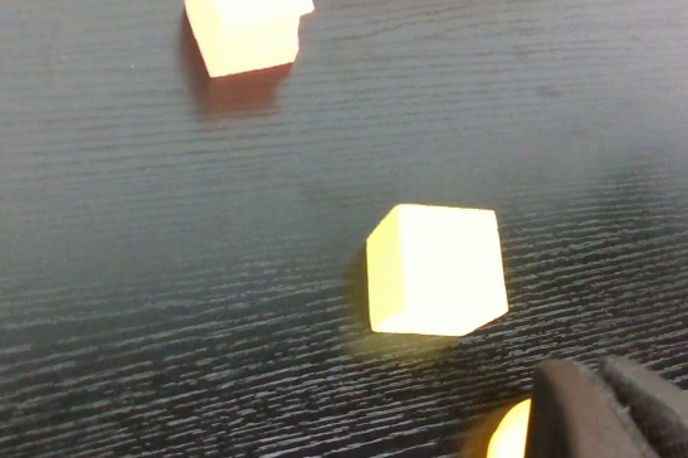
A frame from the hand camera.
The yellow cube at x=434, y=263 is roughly 5.0 cm across.
